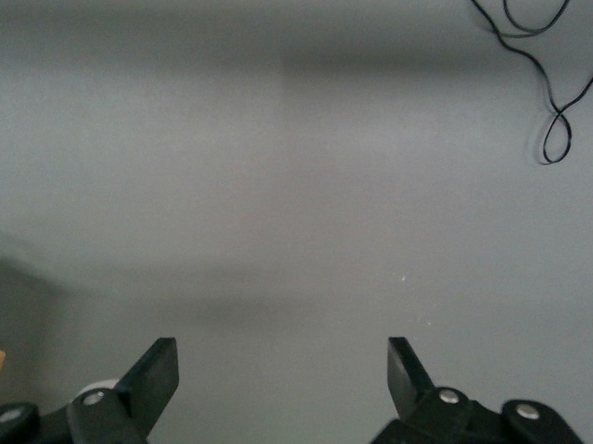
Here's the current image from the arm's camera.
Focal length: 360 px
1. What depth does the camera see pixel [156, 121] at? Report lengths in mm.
554 millimeters
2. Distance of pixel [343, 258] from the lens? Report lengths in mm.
571 millimeters
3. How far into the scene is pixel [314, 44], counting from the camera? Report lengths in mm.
525 millimeters
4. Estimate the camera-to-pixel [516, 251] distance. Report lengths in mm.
554 millimeters
